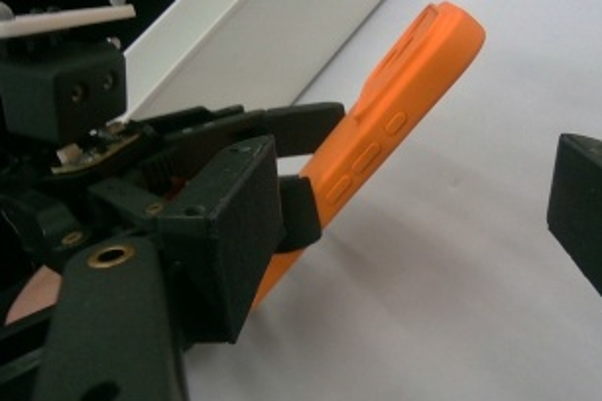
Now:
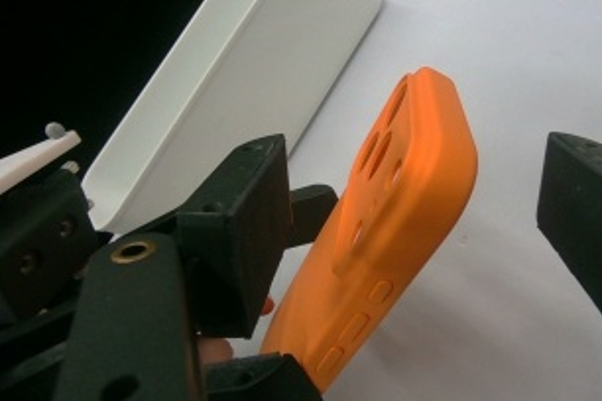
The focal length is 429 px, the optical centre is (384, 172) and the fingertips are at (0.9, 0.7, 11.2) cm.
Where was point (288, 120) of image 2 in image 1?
[298, 69]
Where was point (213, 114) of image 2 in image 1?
[230, 47]
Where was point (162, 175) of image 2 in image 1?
[172, 95]
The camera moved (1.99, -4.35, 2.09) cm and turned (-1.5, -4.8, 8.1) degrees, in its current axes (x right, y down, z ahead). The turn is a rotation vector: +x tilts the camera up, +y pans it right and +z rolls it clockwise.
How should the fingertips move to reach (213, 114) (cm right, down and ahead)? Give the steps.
Match in image 1: (230, 47)
Lens distortion: small
With the camera's turn undone = (230, 47) rotated by (1.5, 4.8, -8.1) degrees = (252, 58)
Shift in y = 58 - 114 = -56 px
Pixels from centre = 58 - 172 = -114 px
Depth = (focal length × move down - pixels from centre × move ahead) / shift = (429 × (-4.35) - (-114) × 2.09) / (-56) = (-1866.15 - (-238.26)) / (-56) = -1627.89 / (-56) = 29.1 cm
Right of the camera = (x - centre x) × depth / focal length = (213 - 384) × 29.1 / 429 = -11.6 cm
Down from the camera = (y - centre y) × depth / focal length = (114 - 172) × 29.1 / 429 = -3.9 cm
From the fingertips = (right, down, depth) - fingertips = (-11.6, -3.9, 29.1) - (0.9, 0.7, 11.2) = (-12.5, -4.6, 17.9) cm
Would closing now pinch that exact spot? no
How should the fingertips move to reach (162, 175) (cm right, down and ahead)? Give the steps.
Match in image 1: (172, 95)
Lens distortion: small
With the camera's turn undone = (172, 95) rotated by (1.5, 4.8, -8.1) degrees = (205, 114)
Shift in y = 114 - 175 = -61 px
Pixels from centre = 114 - 172 = -58 px
Depth = (focal length × move down - pixels from centre × move ahead) / shift = (429 × (-4.35) - (-58) × 2.09) / (-61) = (-1866.15 - (-121.22)) / (-61) = -1744.93 / (-61) = 28.6 cm
Right of the camera = (x - centre x) × depth / focal length = (162 - 384) × 28.6 / 429 = -14.8 cm
Down from the camera = (y - centre y) × depth / focal length = (175 - 172) × 28.6 / 429 = 0.2 cm
From the fingertips = (right, down, depth) - fingertips = (-14.8, 0.2, 28.6) - (0.9, 0.7, 11.2) = (-15.7, -0.5, 17.4) cm
Would closing now pinch that exact spot? no
